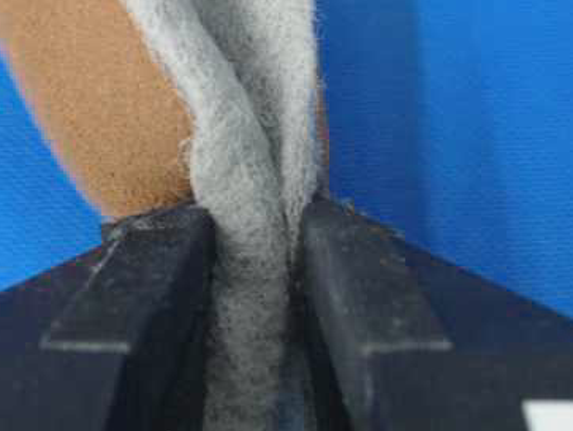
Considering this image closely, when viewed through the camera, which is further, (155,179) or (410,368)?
(155,179)

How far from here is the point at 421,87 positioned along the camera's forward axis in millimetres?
181

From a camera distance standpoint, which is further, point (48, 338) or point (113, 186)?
point (113, 186)

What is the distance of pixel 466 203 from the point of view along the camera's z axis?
0.18 m

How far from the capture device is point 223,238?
0.15 m

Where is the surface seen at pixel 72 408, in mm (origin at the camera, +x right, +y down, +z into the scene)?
(-15, 14, 73)

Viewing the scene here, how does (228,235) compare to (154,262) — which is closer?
(154,262)

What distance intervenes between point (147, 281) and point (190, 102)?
0.05m

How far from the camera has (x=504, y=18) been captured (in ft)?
0.60

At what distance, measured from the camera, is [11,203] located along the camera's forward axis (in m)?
0.17

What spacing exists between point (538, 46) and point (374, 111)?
3.2 cm

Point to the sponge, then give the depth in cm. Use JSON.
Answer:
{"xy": [170, 56], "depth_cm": 15.2}

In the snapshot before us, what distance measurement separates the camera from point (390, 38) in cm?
18.2

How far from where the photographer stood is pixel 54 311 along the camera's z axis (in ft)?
0.30

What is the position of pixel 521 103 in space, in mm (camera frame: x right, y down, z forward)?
(41, -20, 181)

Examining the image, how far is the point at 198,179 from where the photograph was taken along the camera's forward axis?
14.8 centimetres
